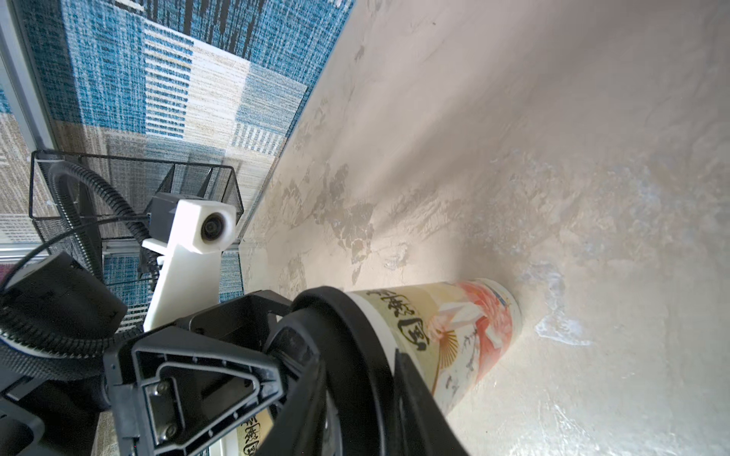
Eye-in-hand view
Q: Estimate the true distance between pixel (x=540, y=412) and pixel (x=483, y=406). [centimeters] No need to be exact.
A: 5 cm.
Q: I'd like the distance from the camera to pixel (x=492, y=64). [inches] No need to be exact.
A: 9 in.
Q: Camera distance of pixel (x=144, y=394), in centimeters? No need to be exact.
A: 13 cm.
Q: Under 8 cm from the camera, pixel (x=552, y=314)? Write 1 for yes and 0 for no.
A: 0
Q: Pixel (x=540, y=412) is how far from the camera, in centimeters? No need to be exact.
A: 20 cm.
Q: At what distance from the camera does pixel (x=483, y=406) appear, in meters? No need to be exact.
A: 0.23 m.
